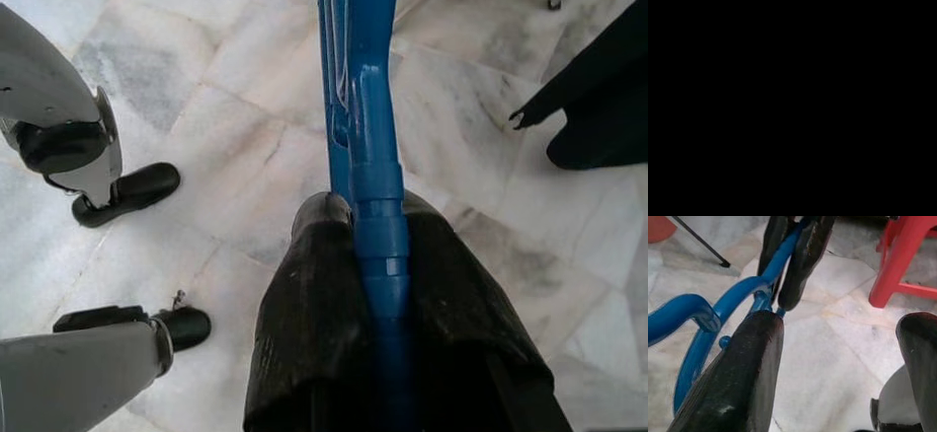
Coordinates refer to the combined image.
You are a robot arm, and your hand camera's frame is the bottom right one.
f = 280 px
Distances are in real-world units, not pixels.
### How far from the point at (792, 339) is the point at (806, 272)?
73.5 centimetres

### which is nearer, the point at (797, 420) or the point at (806, 272)
the point at (806, 272)

### Check whether the distance from the camera to the point at (776, 335) is below 4 centimetres.
nope

### Camera distance of the point at (869, 297)?
99.5 centimetres

### which one closer to camera, the point at (924, 421) or the point at (792, 339)?
the point at (924, 421)

